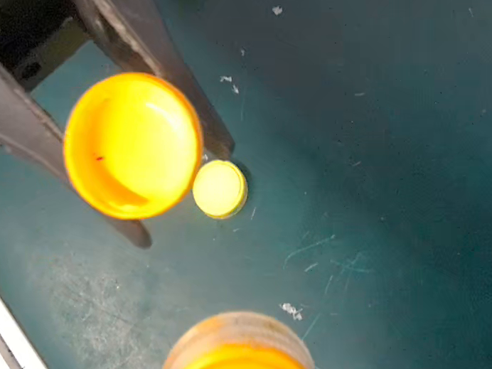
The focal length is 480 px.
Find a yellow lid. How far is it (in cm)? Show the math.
Pixel: (217, 188)
Endpoints: (200, 208), (239, 169)
Apparent size = √((239 − 200)² + (208 − 169)²) = 55 px
Actual size ≈ 3.3 cm
Distance from the camera = focal length × actual size ÷ apparent size = 480 × 3.3 ÷ 55 = 28.8 cm
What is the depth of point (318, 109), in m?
0.316
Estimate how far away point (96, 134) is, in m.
0.112
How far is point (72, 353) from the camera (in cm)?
29.7
